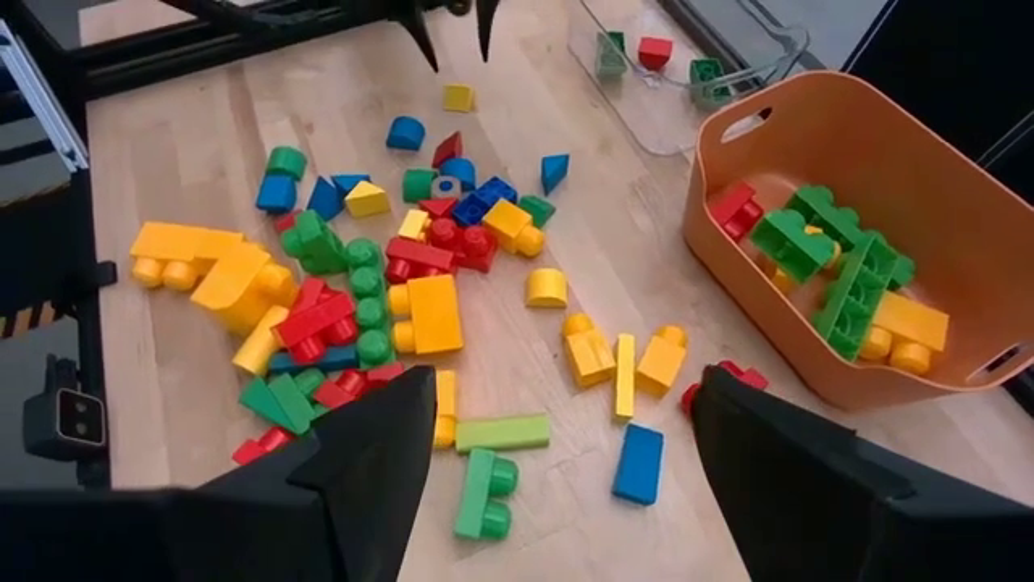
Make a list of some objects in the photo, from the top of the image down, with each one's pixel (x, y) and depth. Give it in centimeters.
1. red toy block: [655, 52]; 62.4 cm
2. yellow toy block: [458, 97]; 60.8 cm
3. clear plastic container: [664, 112]; 60.7 cm
4. blue toy block: [404, 133]; 57.0 cm
5. blue toy block: [553, 167]; 53.0 cm
6. blue toy block: [278, 193]; 53.0 cm
7. yellow toy block: [365, 199]; 52.0 cm
8. yellow toy block: [514, 230]; 49.5 cm
9. green toy block: [781, 235]; 46.4 cm
10. orange plastic bin: [970, 238]; 42.9 cm
11. yellow toy block: [173, 256]; 48.2 cm
12. yellow toy block: [244, 283]; 43.4 cm
13. yellow toy block: [545, 286]; 47.5 cm
14. yellow toy block: [432, 304]; 45.2 cm
15. yellow toy block: [664, 354]; 43.8 cm
16. yellow toy block: [592, 361]; 43.5 cm
17. yellow toy block: [624, 385]; 43.2 cm
18. green toy block: [516, 432]; 42.4 cm
19. blue toy block: [637, 476]; 40.1 cm
20. green toy block: [488, 477]; 39.6 cm

